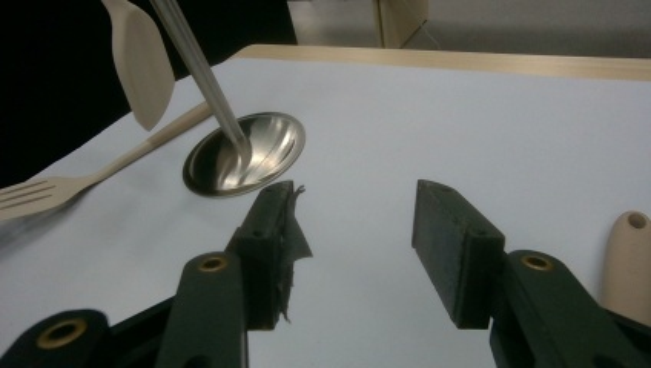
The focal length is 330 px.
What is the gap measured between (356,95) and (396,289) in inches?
10.34

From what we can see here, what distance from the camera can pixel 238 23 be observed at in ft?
4.095

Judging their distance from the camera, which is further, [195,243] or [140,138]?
[140,138]

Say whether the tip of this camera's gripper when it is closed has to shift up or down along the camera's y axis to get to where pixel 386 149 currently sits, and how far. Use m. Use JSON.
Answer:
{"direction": "up", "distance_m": 0.041}

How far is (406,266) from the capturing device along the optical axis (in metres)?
0.239

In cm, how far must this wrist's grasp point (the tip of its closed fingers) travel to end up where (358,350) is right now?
13.5

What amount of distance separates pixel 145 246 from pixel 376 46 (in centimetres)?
190.6

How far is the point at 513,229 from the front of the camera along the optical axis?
23.9 centimetres

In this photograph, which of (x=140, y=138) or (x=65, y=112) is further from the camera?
(x=65, y=112)

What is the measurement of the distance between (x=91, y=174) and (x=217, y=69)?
27.1cm

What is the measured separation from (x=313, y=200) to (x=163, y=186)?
185 mm

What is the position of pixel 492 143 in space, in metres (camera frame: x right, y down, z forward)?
(0.154, -0.038, 0.306)

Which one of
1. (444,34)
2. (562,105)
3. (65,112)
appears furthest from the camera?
(444,34)

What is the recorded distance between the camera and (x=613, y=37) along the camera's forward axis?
5.121 feet

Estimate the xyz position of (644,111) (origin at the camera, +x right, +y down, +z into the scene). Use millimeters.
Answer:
(280, -64, 291)

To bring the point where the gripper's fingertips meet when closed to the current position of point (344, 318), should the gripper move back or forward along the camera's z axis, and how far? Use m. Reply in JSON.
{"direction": "forward", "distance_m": 0.110}

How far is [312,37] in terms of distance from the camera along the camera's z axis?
2297mm

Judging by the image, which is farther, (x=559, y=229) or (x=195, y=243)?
(x=195, y=243)

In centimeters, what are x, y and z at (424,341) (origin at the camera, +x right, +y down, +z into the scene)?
(6.0, 9.5, 20.1)

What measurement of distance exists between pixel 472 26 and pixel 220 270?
2294mm

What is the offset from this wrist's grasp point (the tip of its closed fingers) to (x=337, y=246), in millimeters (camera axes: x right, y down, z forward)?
(1, 43, 153)

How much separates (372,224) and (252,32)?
1.248 metres

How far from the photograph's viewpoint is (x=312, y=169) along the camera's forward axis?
0.338 metres

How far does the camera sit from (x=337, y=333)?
0.217m

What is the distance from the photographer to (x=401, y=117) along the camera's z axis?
14.41 inches

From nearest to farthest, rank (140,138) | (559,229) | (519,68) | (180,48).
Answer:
1. (559,229)
2. (180,48)
3. (519,68)
4. (140,138)

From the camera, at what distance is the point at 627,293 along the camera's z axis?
0.178m
